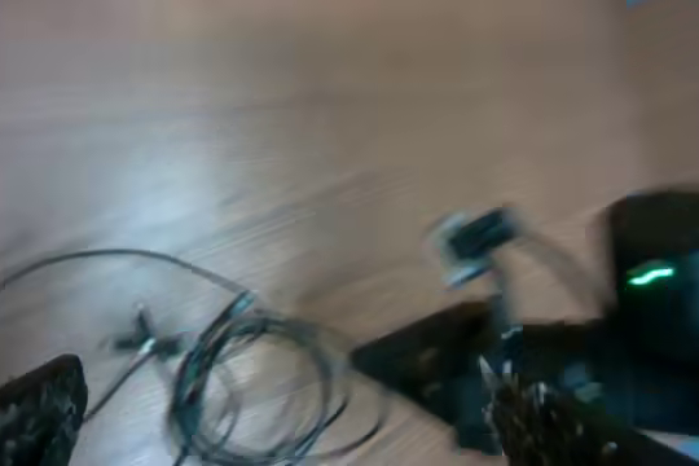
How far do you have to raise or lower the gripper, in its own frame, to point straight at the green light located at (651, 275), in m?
Move 0.025 meters down.

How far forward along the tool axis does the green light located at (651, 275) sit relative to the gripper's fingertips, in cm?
It's 8.6 centimeters.

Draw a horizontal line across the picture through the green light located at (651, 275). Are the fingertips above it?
No.

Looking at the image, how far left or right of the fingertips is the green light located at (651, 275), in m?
I'd say 0.157 meters right.

